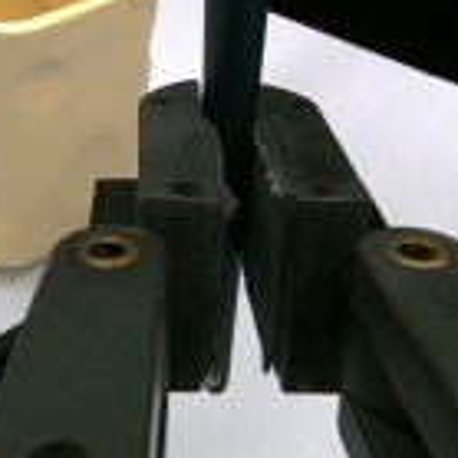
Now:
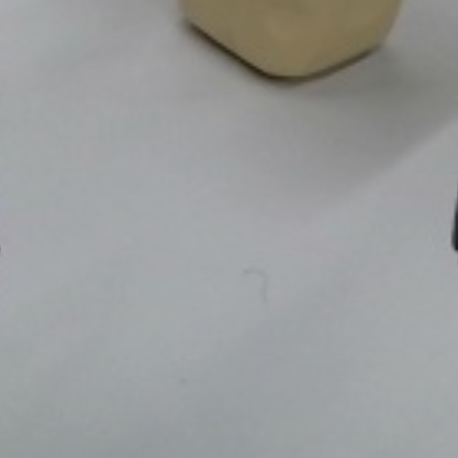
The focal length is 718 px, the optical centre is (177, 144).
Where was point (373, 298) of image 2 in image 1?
out of view
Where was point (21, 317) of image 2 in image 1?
out of view
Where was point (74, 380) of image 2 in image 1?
out of view
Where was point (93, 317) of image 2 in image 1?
out of view
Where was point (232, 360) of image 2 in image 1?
out of view
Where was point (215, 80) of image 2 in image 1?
out of view
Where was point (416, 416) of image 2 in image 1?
out of view
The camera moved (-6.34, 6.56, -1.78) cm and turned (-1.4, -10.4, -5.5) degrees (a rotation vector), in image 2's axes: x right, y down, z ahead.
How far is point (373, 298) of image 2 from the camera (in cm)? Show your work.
Same point in image 1: out of view, so can't triangulate
Estimated depth ~ 22.4 cm
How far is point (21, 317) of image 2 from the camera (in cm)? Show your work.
Same point in image 1: out of view, so can't triangulate
Estimated depth ~ 20.8 cm
